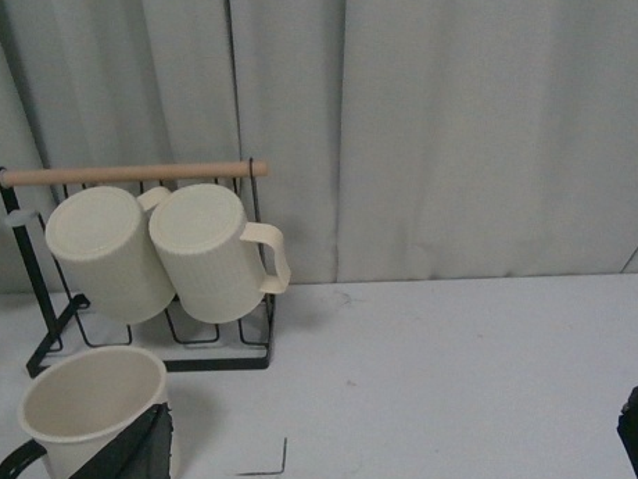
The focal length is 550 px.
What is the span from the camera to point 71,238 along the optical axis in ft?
1.391

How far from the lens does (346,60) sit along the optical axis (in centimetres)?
49.1

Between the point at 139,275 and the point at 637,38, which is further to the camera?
the point at 637,38

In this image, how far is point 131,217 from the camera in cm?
42.8

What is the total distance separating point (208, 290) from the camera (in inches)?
17.42

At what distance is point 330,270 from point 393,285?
75mm

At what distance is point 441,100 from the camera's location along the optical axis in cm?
51.4

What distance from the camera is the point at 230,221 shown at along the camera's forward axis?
1.396ft

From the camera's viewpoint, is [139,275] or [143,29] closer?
[139,275]

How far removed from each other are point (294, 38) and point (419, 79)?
11.5 centimetres

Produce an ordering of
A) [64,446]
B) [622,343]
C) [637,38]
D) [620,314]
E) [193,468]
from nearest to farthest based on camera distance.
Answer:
[64,446]
[193,468]
[637,38]
[622,343]
[620,314]

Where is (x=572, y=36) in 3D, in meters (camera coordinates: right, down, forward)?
(0.220, -0.175, 0.488)

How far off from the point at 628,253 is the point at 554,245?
3.54 inches

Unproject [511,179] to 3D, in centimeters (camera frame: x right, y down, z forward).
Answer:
(19.4, -6.0, 56.1)

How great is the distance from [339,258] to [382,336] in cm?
11.0

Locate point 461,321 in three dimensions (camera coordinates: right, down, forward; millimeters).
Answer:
(148, 86, 569)

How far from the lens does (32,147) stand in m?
0.547

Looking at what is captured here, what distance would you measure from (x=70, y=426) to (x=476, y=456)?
0.300m

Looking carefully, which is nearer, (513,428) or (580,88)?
(513,428)

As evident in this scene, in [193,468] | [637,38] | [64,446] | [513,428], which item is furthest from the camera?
[637,38]

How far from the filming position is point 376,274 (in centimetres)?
63.2

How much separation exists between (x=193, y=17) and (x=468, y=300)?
39.0 centimetres

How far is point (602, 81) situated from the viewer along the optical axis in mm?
505
